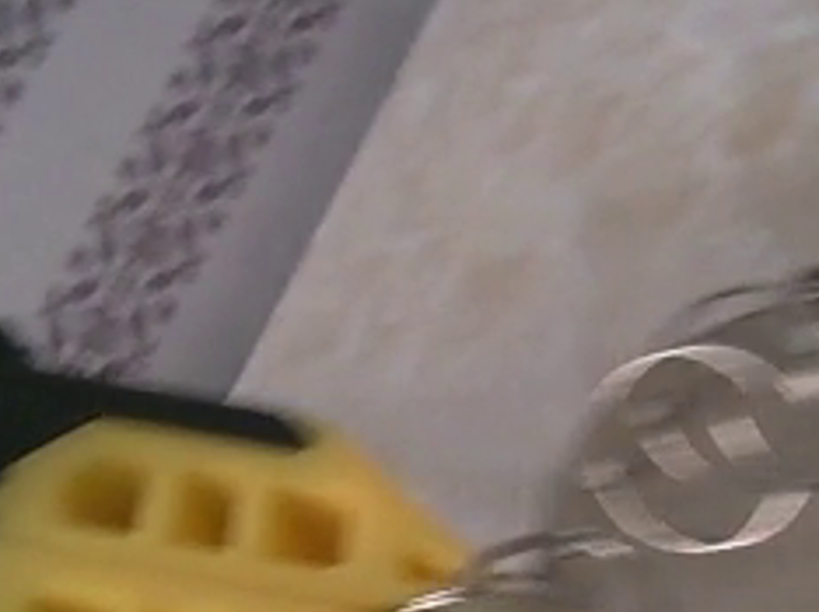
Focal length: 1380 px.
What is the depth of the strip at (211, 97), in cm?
79.2
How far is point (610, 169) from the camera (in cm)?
56.9
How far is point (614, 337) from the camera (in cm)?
50.9
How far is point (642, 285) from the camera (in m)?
0.511
